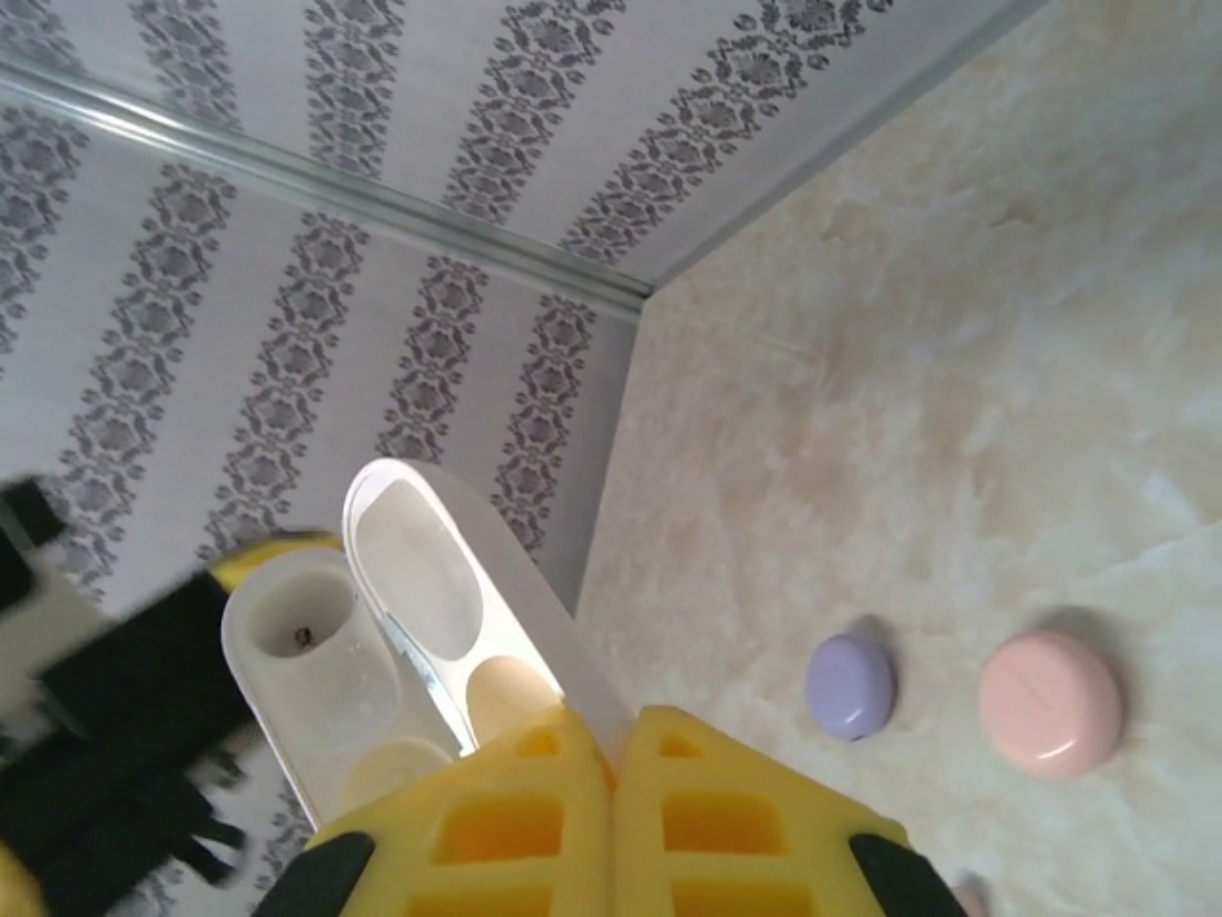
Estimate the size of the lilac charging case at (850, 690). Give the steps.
Actual size ~ 4.7 cm
Opposite edges: (850, 635), (850, 740)
Size in the image = 740 - 635 = 105 px
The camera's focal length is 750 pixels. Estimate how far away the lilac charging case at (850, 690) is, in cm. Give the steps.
Depth = focal length * actual size / size in the image = 750 * 4.7 / 105 = 33.6 cm
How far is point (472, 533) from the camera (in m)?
0.099
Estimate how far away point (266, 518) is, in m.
0.754
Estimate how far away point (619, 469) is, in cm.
77.6
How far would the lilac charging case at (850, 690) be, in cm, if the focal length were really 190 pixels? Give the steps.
Depth = focal length * actual size / size in the image = 190 * 4.7 / 105 = 8.5 cm
